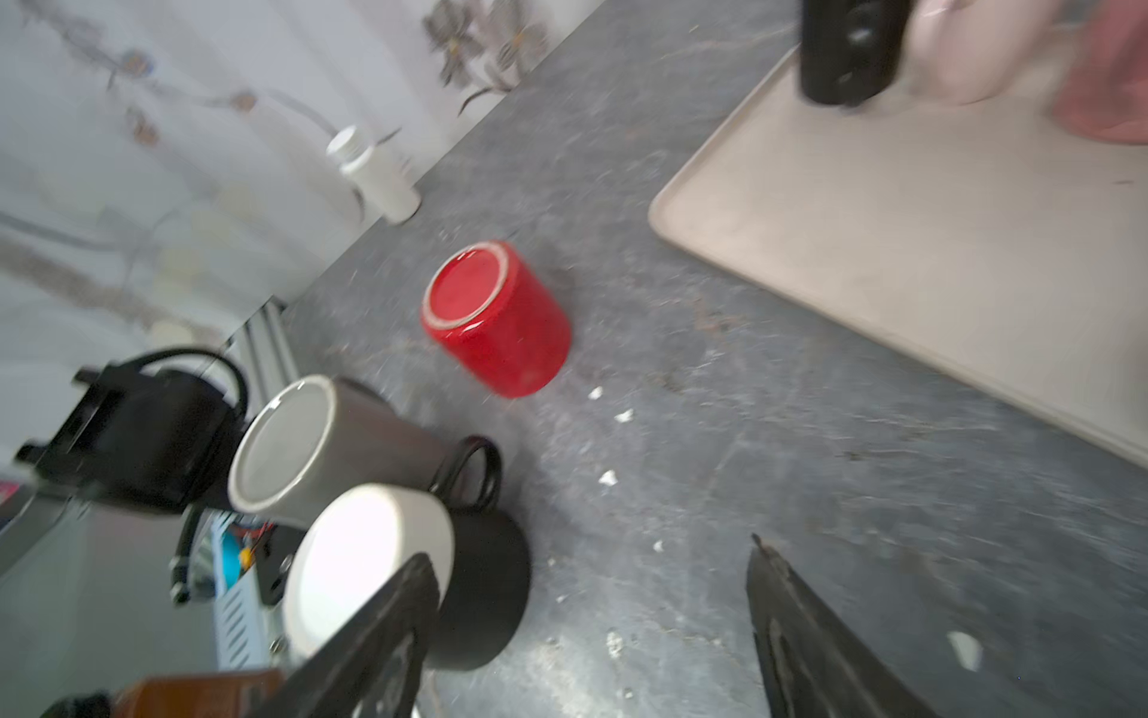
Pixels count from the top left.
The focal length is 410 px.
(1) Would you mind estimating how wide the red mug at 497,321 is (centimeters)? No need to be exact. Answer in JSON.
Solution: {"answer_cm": 8}
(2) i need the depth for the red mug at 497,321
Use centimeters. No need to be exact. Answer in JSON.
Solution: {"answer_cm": 27}
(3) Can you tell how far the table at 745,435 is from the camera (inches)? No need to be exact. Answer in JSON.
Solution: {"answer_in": 10}
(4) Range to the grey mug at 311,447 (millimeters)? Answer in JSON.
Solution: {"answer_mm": 231}
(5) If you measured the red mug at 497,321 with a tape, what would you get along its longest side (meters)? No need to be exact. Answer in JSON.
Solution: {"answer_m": 0.12}
